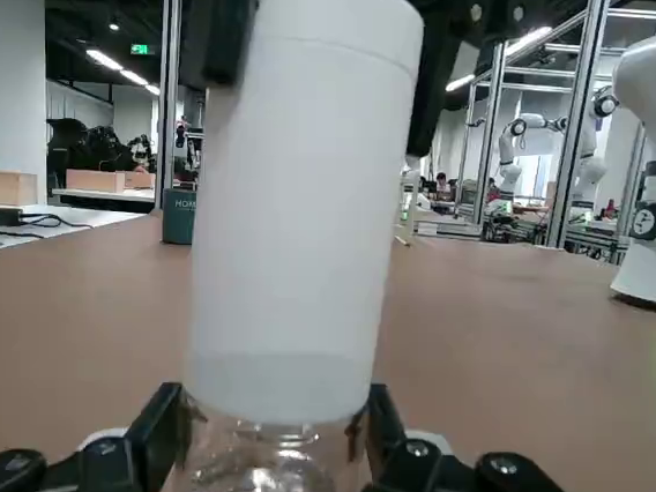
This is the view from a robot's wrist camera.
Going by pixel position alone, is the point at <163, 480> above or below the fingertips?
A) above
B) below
B
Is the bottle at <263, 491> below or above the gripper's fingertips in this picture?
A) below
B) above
A
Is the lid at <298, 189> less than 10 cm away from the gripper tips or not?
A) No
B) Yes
B
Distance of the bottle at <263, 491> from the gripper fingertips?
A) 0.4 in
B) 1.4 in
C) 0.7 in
B
